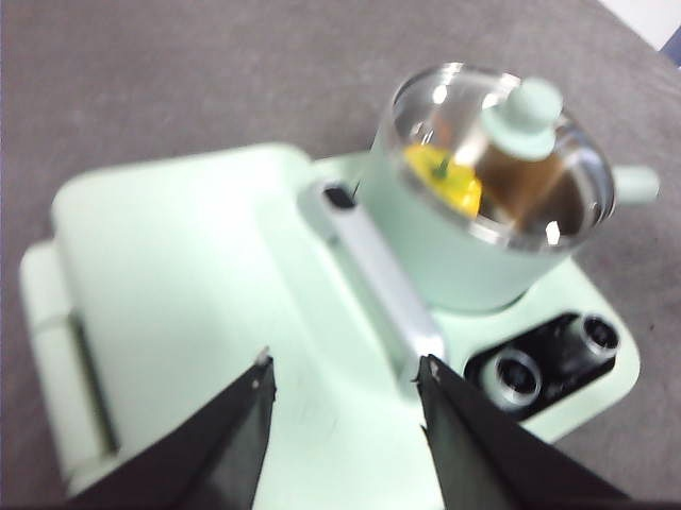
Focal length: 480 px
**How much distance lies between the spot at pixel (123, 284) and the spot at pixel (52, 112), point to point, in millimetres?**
253 millimetres.

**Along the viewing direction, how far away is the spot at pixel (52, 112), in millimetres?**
420 millimetres.

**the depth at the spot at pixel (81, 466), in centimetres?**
21.8 centimetres.

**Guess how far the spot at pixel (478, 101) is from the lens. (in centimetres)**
34.0 centimetres.

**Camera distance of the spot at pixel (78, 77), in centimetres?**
45.0 centimetres.

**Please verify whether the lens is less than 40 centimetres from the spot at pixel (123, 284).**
Yes.

